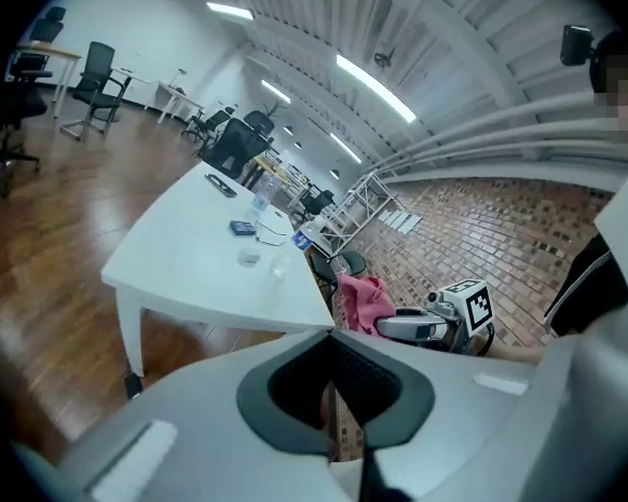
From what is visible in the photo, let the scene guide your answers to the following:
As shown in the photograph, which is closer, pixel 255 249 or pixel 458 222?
pixel 255 249

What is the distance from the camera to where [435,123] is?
1.697 meters

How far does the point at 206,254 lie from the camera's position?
368 millimetres

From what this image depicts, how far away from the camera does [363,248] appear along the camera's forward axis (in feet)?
8.174

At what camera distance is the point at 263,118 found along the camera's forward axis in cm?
136.7

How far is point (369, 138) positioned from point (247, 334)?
14.594ft

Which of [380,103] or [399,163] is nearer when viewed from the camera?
[380,103]

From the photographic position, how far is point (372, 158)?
13.078ft

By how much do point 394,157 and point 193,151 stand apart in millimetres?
4133

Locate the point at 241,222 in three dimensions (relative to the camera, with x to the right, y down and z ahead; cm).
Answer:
(-25.3, -9.7, 54.4)

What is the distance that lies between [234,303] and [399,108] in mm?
3197

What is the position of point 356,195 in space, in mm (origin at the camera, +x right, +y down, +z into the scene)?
(870, -1143, 3213)

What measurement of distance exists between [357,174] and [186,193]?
479.1cm

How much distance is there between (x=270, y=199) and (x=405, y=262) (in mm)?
1378

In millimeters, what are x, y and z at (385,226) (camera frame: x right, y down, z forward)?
(1102, -387, 2369)

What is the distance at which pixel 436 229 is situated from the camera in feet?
4.496

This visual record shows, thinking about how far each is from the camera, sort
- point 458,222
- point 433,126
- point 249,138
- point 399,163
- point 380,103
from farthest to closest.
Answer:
point 399,163 > point 380,103 > point 433,126 > point 249,138 > point 458,222

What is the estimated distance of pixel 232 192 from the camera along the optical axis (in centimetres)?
70.2

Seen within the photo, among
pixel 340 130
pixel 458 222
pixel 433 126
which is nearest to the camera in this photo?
pixel 458 222

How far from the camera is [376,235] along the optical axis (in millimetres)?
2414

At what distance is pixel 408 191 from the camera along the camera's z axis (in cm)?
251.3

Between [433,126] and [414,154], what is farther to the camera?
[414,154]

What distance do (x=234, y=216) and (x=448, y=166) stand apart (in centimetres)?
285.8
